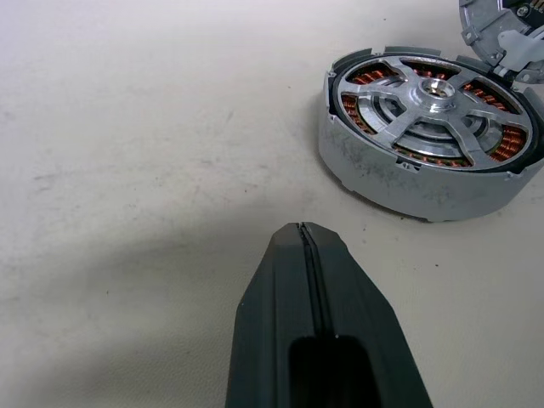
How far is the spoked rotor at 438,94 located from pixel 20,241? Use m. 0.170
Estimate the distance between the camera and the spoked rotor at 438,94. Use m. 0.137
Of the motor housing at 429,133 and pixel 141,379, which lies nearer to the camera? pixel 141,379
